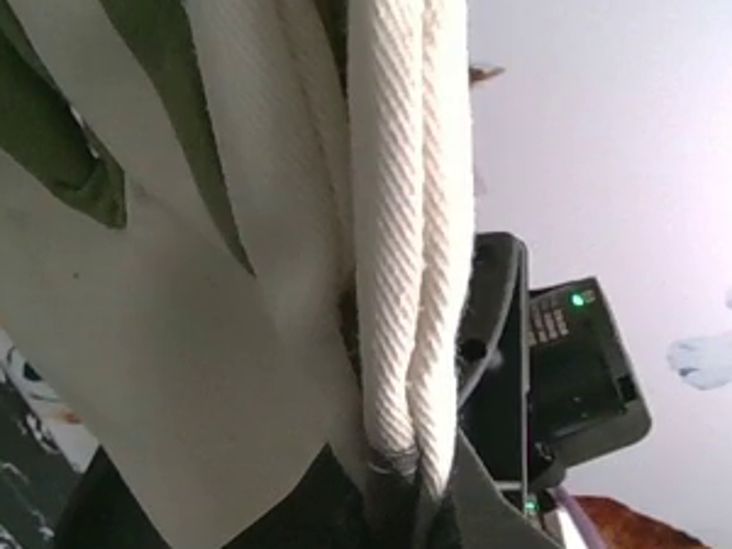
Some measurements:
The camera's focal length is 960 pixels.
What's nearer the camera in this picture, the point at <115, 10> or the point at <215, 486>? Use a full sentence. Answer: Between the point at <115, 10> and the point at <215, 486>, the one that comes first in depth is the point at <115, 10>.
Length of the straight line joining the point at <552, 250> and the point at <10, 135>? Use a full sentence. Answer: A straight line from the point at <552, 250> to the point at <10, 135> would be 24.6 inches long.
Along the viewing direction, how far away is the point at <701, 189>? Use a full sentence. Answer: The camera is separated from the point at <701, 189> by 28.0 inches.
Is it the case that the point at <10, 135> lies farther from the camera than the point at <411, 342>? Write 1 for yes and 0 for no. Answer: 1
What is the depth value of the point at <596, 225>? Use a full sentence. Answer: Looking through the camera, the point at <596, 225> is about 28.8 inches away.
Kindly provide the distance between the point at <596, 225> and the point at <215, 486>. Use a full sentence. Answer: From the point at <596, 225> to the point at <215, 486> it is 24.1 inches.
